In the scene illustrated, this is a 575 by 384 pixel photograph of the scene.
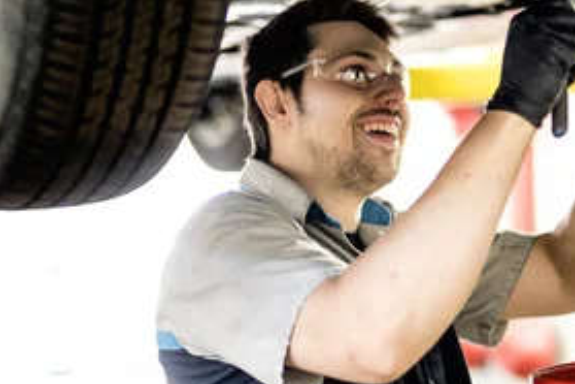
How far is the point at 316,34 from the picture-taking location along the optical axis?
199 cm

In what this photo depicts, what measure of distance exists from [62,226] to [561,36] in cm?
240

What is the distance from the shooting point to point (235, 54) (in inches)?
107

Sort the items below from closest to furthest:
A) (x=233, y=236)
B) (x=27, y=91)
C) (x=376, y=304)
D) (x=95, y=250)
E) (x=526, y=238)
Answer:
(x=27, y=91)
(x=376, y=304)
(x=233, y=236)
(x=526, y=238)
(x=95, y=250)

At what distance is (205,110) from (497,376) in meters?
1.58

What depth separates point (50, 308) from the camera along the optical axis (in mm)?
3835

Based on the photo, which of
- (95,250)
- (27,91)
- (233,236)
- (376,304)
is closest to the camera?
(27,91)

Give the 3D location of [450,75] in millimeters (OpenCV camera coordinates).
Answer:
(328, -235, 2751)

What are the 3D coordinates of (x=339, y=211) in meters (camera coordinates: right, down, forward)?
(0.08, 0.03, 2.02)

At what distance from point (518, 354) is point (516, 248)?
2076mm

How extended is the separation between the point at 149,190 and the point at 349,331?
7.91 feet

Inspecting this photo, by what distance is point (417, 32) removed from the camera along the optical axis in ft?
8.36

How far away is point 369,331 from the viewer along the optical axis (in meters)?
1.51

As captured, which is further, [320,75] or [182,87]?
[320,75]

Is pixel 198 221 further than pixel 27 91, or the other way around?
pixel 198 221

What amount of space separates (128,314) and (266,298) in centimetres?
225

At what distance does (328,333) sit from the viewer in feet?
5.07

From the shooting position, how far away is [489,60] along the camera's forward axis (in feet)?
9.41

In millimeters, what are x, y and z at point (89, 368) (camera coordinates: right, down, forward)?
(-549, 490, 3860)

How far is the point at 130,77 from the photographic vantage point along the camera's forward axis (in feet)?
4.34

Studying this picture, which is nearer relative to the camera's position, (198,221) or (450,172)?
(450,172)

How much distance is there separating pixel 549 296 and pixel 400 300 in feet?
2.43

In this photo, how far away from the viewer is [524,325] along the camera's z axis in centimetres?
409
